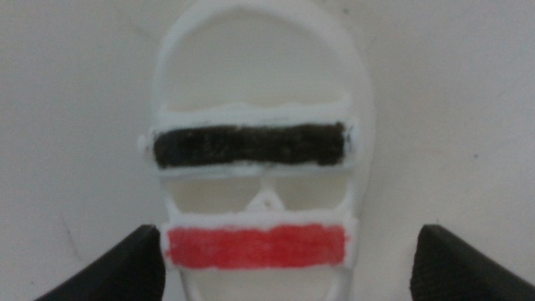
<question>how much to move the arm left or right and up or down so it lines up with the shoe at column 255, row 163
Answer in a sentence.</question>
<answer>For the TCP to aim directly at the shoe at column 255, row 163, the required in-plane correction is 9 millimeters left and 38 millimeters up.</answer>
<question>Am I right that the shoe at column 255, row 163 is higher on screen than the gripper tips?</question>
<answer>Yes.</answer>
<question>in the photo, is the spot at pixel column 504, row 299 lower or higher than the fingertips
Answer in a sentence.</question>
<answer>The spot at pixel column 504, row 299 is lower in the photo.</answer>
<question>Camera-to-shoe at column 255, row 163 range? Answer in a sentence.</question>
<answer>The shoe at column 255, row 163 lies at roughly 83 millimeters from the camera.</answer>
